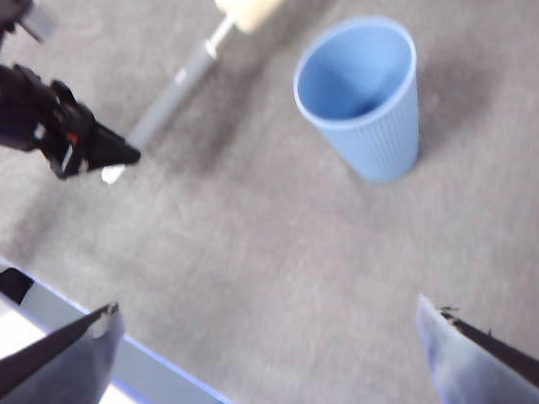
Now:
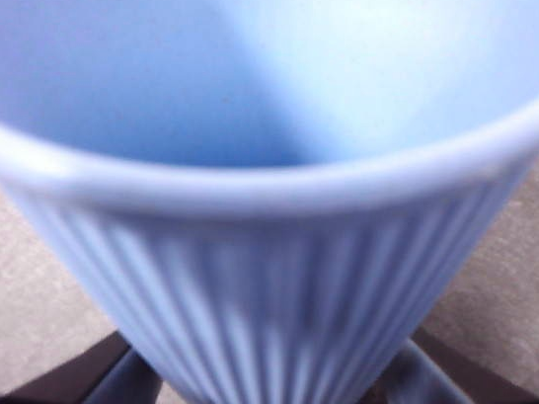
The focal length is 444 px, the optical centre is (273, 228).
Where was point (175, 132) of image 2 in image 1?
[336, 82]
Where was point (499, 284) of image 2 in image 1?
[454, 105]
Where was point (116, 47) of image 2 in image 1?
[322, 63]
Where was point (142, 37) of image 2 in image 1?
[326, 58]
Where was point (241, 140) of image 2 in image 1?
[353, 78]
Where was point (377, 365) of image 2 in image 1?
on the gripper
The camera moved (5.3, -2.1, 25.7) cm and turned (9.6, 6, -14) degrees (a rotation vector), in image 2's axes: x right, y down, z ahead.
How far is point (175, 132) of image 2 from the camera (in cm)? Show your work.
Match in image 1: (336, 82)
Lens distortion: small
Corrected for the turn = (336, 82) rotated by (-9.6, -6, 14) degrees = (311, 174)
Disparity in x = 311 - 175 = 136 px
Pixels from centre = 311 - 273 = 38 px
Depth = (focal length * move right - pixels from centre * move ahead) / disparity = (444 * 5.3 - 38 * 25.7) / 136 = (2353.2 - 976.6) / 136 = 1376.6 / 136 = 10.1 cm
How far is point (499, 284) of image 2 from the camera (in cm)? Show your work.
Match in image 1: (454, 105)
Lens distortion: small
Corrected for the turn = (454, 105) rotated by (-9.6, -6, 14) degrees = (413, 223)
Disparity in x = 413 - 499 = -86 px
Pixels from centre = 413 - 273 = 140 px
Depth = (focal length * move right - pixels from centre * move ahead) / disparity = (444 * 5.3 - 140 * 25.7) / (-86) = (2353.2 - 3598) / (-86) = -1244.8 / (-86) = 14.5 cm
